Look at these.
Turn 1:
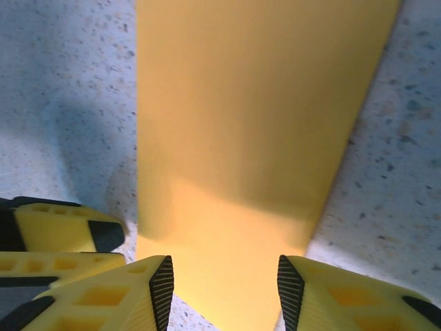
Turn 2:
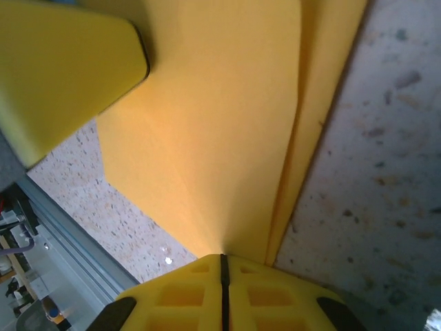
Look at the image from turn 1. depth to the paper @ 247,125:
11 cm
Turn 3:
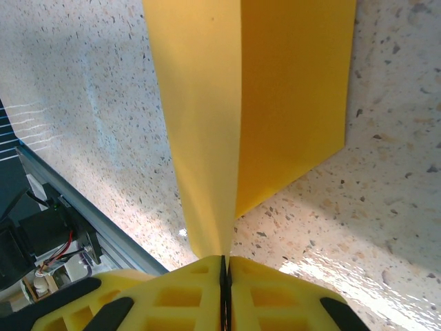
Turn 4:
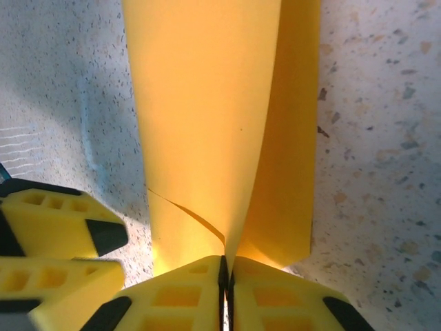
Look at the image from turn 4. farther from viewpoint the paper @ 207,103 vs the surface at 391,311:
The paper @ 207,103
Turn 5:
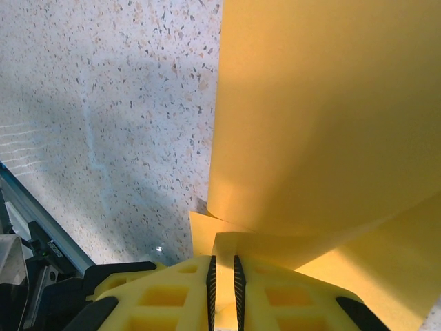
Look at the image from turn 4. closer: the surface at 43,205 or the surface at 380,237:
The surface at 380,237
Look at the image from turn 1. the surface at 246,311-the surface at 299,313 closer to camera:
The surface at 299,313
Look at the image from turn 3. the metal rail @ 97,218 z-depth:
35 cm
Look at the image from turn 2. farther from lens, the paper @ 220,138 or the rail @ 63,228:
The rail
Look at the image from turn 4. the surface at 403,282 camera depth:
7 cm
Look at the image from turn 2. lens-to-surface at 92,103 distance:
7 cm
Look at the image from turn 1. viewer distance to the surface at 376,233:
9 cm
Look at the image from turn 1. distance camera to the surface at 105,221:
17 cm
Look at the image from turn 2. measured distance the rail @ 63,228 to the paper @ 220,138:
26 cm
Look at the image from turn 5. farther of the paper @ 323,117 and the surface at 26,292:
The surface at 26,292
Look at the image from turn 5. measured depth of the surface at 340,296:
6 cm
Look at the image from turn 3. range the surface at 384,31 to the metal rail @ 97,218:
36 cm
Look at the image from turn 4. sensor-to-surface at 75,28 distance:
17 cm
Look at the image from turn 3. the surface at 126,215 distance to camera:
26 cm
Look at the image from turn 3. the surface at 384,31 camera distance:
7 cm
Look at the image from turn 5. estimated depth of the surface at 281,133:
10 cm
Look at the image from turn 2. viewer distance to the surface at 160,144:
9 cm
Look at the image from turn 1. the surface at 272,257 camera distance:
12 cm
